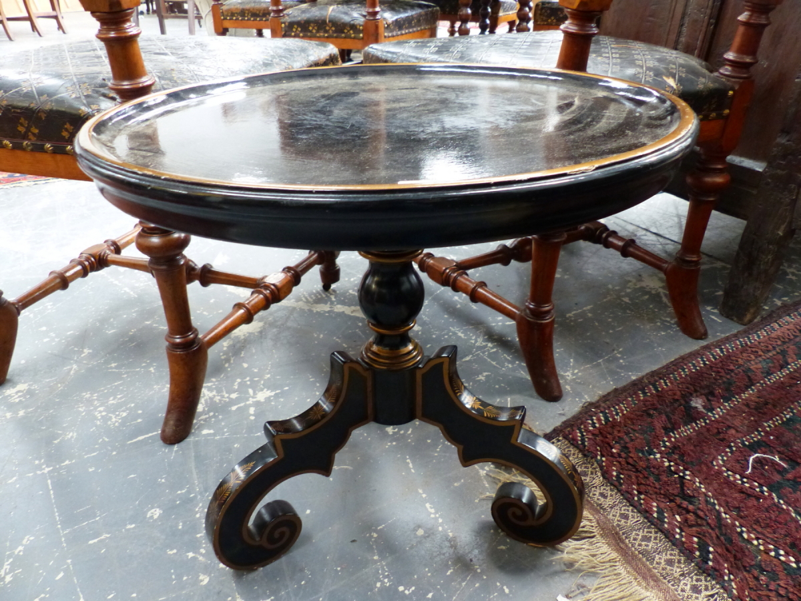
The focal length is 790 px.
From the lens, the wooden table base at (392, 402) is about 87 centimeters away.
The camera sees the scroll foot at (283, 465) at a depth of 84 centimeters.
Taking depth into account, the wooden table base at (392, 402) and the scroll foot at (283, 465) are 13 centimeters apart.
Looking at the chair seat cushion at (599, 63) and the surface at (321, 493), what sits nearer the lens is the surface at (321, 493).
The distance between the lens and the surface at (277, 384) is 114 centimeters.
The surface at (207, 306) is at a depth of 135 centimeters.
The surface at (315, 292) lies at roughly 141 centimeters from the camera.
